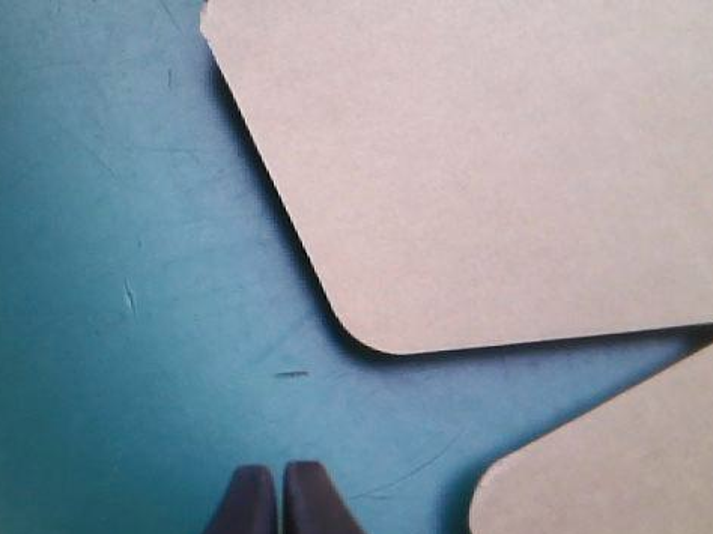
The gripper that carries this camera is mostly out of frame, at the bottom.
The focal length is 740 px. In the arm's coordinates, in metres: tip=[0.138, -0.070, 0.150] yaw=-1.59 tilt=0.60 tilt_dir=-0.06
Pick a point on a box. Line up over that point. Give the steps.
Box: at (504, 166)
Where the gripper would land: (271, 512)
Offset right in the picture ≈ 0.072 m
Offset up in the picture ≈ 0.098 m
Picture right, in the arm's axes = (cos(yaw), sin(yaw)) = (cos(-1.59), sin(-1.59)) = (-0.019, -1.000)
Picture up, in the arm's axes = (-sin(yaw), cos(yaw)) = (1.000, -0.019)
Move = offset right × picture right + offset up × picture up = 0.072 × (-0.019, -1.000) + 0.098 × (1.000, -0.019) = (0.097, -0.074) m
Target = tip + move = (0.138, -0.070) + (0.097, -0.074) = (0.235, -0.144) m
Length of the move = √(0.097² + (-0.074)²) = 0.122 m
Lined up before moving (within 0.02 m)? 0.122 ≥ 0.02, so no
